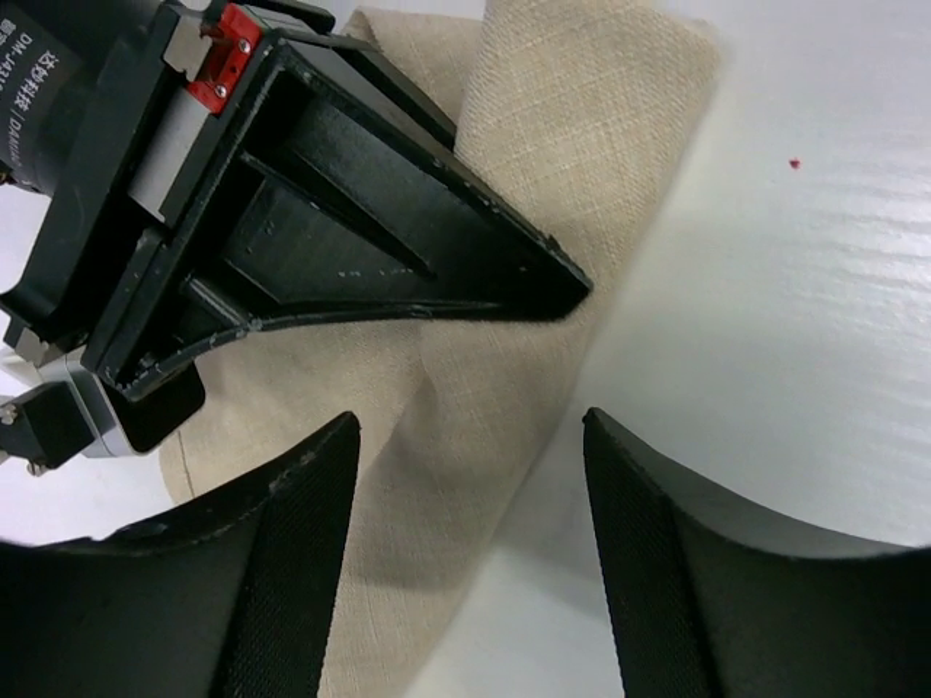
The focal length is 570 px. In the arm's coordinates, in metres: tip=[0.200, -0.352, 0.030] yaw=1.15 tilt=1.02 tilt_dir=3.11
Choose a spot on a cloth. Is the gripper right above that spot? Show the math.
Cloth: pixel (576, 98)
Where the gripper would land: (481, 420)
Error right in the image ≈ 0.032 m
Error up in the image ≈ 0.079 m
Image right, in the arm's axes = (cos(yaw), sin(yaw)) = (cos(1.15), sin(1.15)) = (0.408, 0.913)
Image up, in the arm's axes = (-sin(yaw), cos(yaw)) = (-0.913, 0.408)
Move = error right × image right + error up × image up = 0.032 × (0.408, 0.913) + 0.079 × (-0.913, 0.408) = (-0.059, 0.061) m
Target = tip + move = (0.200, -0.352) + (-0.059, 0.061) = (0.141, -0.291) m
Distance to move = √((-0.059)² + 0.061²) = 0.085 m
Lined up (within 0.02 m)? 0.085 ≥ 0.02, so no
